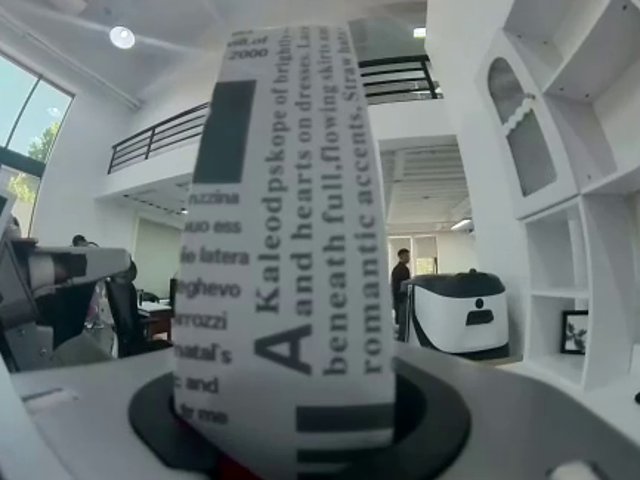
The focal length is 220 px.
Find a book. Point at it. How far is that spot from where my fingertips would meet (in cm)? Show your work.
Where the fingertips would meet: pixel (286, 329), depth ≈ 10.7 cm
Book: pixel (290, 281), depth ≈ 6.3 cm
Forward = object depth − fingertip depth = 6.3 − 10.7 = -4.4 cm
Right of the fingertips ≈ 0.4 cm
Down from the fingertips ≈ -3.7 cm
Straight-line distance = √(forward² + right² + down²) = √((-4.4)² + 0.4² + (-3.7)²) = 5.8 cm
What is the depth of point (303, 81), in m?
0.083
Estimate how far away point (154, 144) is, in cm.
354.9
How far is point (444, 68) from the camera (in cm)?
166.9
